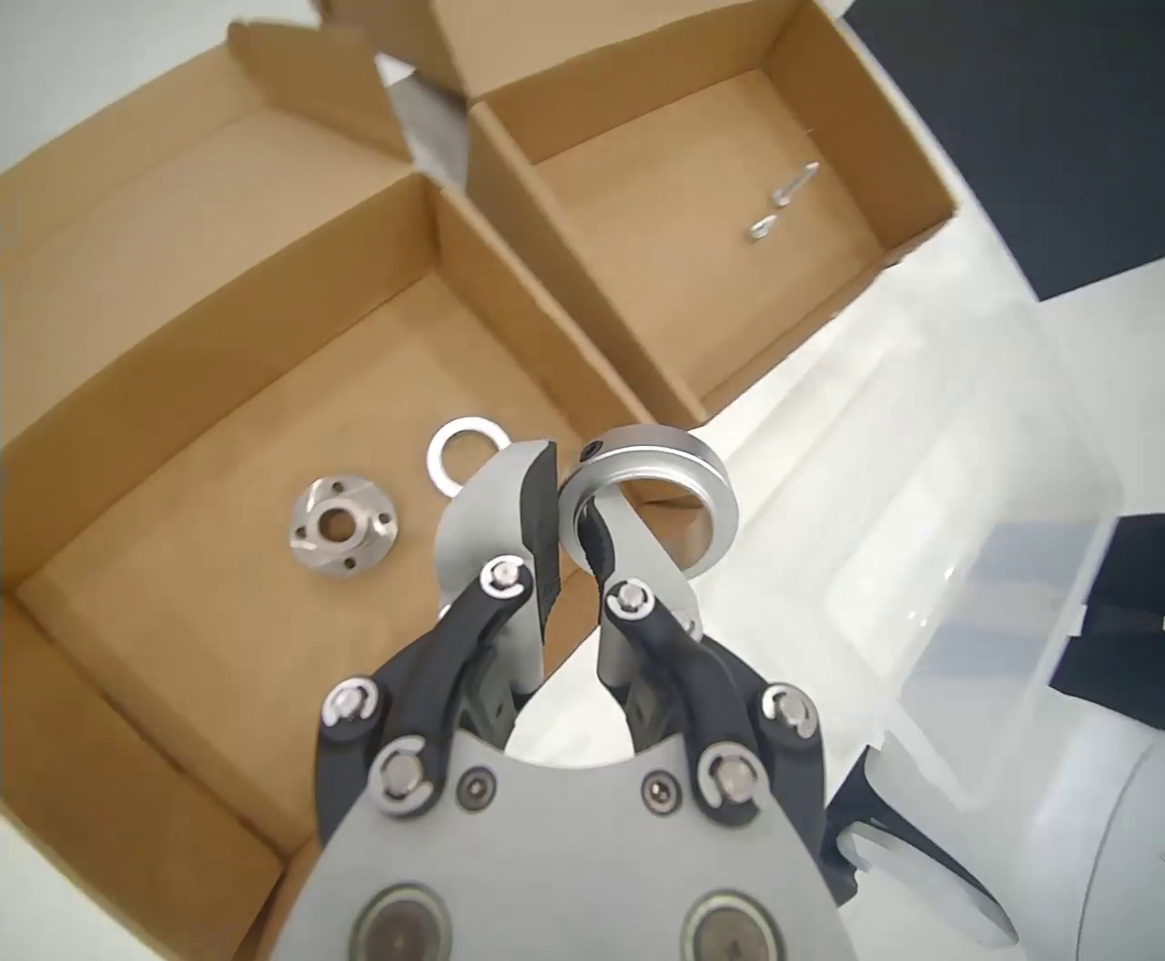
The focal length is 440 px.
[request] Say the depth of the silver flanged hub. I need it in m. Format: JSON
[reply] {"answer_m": 0.219}
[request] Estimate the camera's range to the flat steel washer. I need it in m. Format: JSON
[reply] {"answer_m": 0.248}
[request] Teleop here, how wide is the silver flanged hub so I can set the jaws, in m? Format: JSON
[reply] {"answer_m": 0.056}
